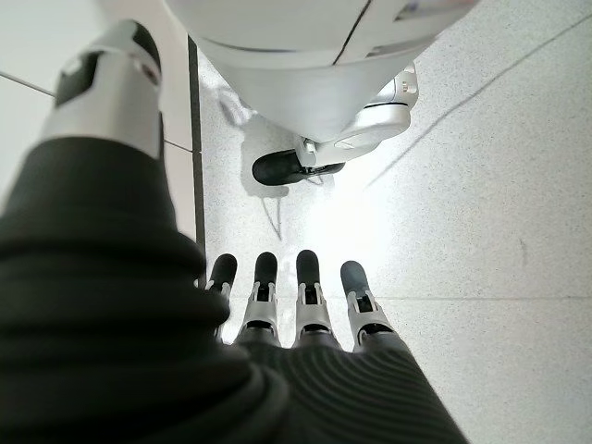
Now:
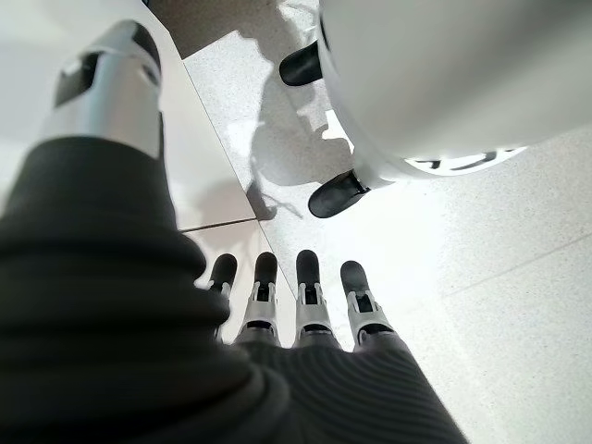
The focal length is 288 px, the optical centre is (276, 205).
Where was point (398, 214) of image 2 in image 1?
[328, 208]
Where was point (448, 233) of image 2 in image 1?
[363, 243]
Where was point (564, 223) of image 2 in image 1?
[467, 278]
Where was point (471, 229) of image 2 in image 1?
[384, 248]
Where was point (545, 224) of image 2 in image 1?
[449, 271]
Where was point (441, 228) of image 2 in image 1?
[359, 237]
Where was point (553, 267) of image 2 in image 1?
[438, 311]
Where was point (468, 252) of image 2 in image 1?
[372, 266]
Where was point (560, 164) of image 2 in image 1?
[489, 224]
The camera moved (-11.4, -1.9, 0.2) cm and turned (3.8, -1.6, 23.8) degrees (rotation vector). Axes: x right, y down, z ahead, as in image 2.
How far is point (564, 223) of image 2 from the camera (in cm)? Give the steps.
In image 1: (467, 278)
Lens distortion: too large to triangulate
Estimated depth ≈ 53.9 cm
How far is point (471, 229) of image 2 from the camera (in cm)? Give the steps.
In image 1: (384, 248)
Lens distortion: too large to triangulate
Estimated depth ≈ 55.2 cm
